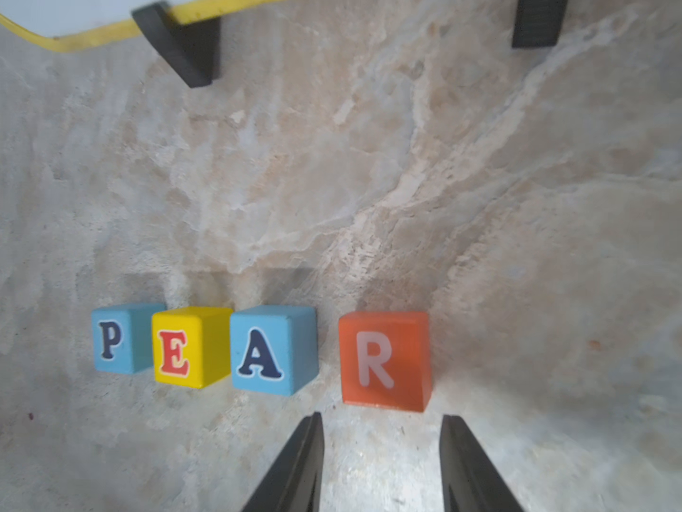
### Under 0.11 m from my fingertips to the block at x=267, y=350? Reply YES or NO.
YES

